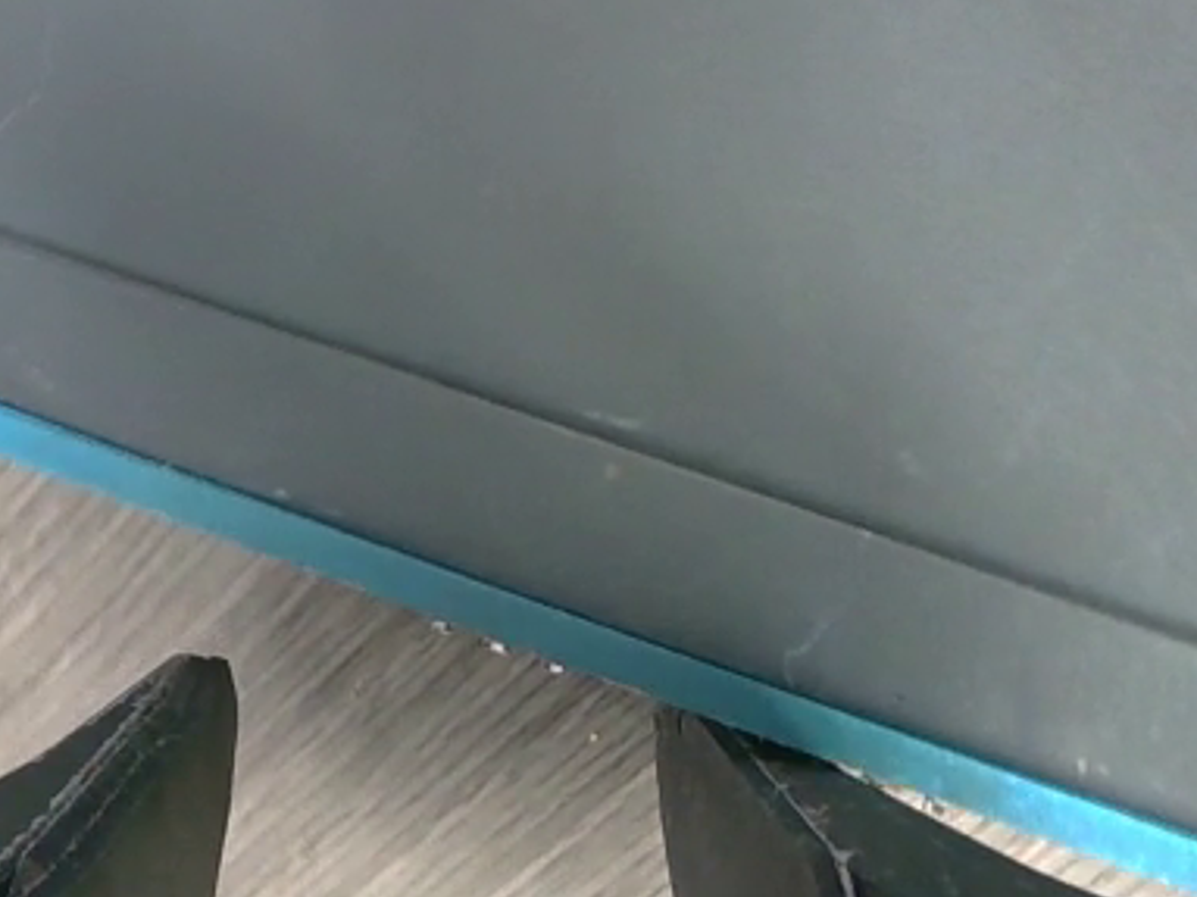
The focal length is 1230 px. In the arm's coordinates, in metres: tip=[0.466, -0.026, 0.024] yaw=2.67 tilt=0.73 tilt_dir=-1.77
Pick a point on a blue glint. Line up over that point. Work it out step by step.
Blue glint: pixel (1157, 848)
Spot straight below the gripper: (459, 669)
Error right in the image ≈ 0.071 m
Error up in the image ≈ 0.000 m
Image right, in the arm's axes = (cos(yaw), sin(yaw)) = (cos(2.67), sin(2.67)) = (-0.891, 0.454)
Image up, in the arm's axes = (-sin(yaw), cos(yaw)) = (-0.454, -0.891)
Move = error right * image right + error up * image up = 0.071 * (-0.891, 0.454) + 0.000 * (-0.454, -0.891) = (-0.063, 0.032) m
Target = tip + move = (0.466, -0.026) + (-0.063, 0.032) = (0.403, 0.006) m
Distance to move = sqrt((-0.063)^2 + 0.032^2) = 0.071 m
Already lined up (within 0.02 m)? 0.071 >= 0.02, so no
